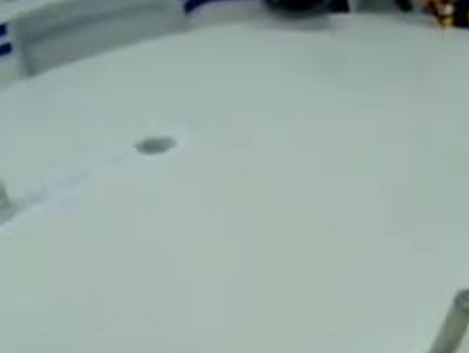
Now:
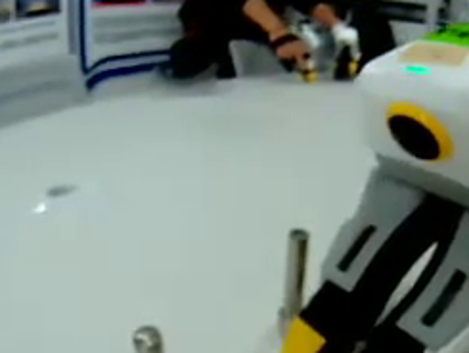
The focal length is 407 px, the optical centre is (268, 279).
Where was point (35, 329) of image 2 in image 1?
[120, 348]
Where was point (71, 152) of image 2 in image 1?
[169, 92]
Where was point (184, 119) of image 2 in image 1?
[297, 60]
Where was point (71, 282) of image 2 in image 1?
[166, 284]
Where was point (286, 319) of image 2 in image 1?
out of view
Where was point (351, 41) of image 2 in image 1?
out of view
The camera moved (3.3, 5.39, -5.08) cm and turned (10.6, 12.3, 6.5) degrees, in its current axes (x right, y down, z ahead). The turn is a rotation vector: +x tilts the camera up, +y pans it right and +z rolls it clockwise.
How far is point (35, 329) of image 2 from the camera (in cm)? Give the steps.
In image 1: (120, 348)
Lens distortion: too large to triangulate
Depth ~ 22.9 cm
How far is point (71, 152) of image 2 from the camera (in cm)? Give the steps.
In image 1: (169, 92)
Lens distortion: too large to triangulate
Depth ~ 54.8 cm
